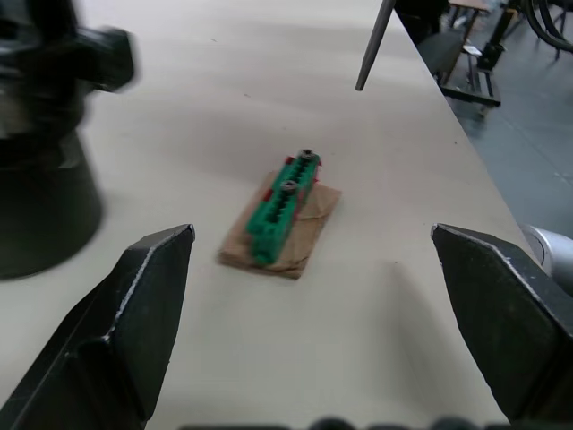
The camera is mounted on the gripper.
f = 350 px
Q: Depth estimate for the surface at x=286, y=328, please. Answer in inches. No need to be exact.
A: 4 inches
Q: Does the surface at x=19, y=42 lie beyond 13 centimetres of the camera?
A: No
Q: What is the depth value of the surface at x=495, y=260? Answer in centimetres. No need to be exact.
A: 7 centimetres
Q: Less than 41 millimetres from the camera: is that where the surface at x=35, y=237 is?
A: No
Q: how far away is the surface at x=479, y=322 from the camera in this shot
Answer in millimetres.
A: 76 millimetres
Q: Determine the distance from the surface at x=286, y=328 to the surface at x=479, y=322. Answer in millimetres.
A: 48 millimetres
